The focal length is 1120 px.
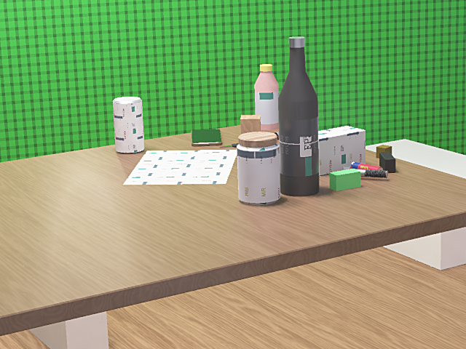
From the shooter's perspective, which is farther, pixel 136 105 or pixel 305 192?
pixel 136 105

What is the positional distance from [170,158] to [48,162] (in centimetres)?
27.1

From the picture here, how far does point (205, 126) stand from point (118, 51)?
506 millimetres

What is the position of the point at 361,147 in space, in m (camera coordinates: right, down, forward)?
(0.269, -0.056, 2.334)

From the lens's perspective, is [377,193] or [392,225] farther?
[377,193]

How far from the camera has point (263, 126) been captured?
273.4cm

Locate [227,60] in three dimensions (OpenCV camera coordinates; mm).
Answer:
(-24, -491, 4811)

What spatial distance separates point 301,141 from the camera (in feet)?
6.937

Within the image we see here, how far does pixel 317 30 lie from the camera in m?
4.890

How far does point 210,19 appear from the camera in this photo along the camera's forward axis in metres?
4.747

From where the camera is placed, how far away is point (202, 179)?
7.529 feet

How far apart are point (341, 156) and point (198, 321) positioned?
1692 millimetres

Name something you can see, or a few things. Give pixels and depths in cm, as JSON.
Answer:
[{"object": "block", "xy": [344, 179], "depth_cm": 217.6}, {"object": "jar", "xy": [258, 168], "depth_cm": 207.0}]

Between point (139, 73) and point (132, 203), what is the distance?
2.639m

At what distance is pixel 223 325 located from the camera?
12.568 feet

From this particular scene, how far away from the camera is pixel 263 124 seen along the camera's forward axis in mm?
2732

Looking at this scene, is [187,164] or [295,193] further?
[187,164]

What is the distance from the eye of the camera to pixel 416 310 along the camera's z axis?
3900 millimetres
